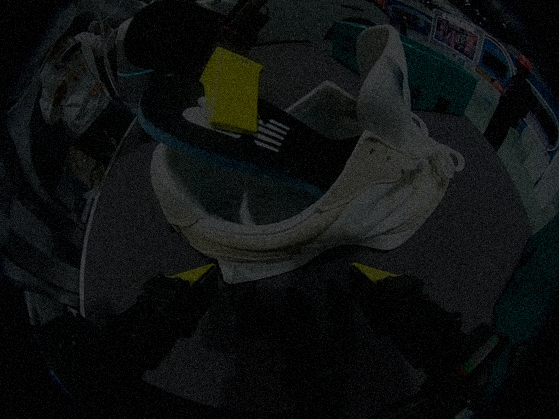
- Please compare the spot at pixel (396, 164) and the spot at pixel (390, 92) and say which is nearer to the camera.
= spot at pixel (390, 92)
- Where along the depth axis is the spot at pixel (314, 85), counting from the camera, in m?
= 0.337
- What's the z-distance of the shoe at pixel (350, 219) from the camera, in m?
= 0.097
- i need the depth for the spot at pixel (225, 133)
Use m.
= 0.063
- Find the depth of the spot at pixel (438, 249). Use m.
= 0.150
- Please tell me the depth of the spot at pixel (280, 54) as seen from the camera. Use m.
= 0.493
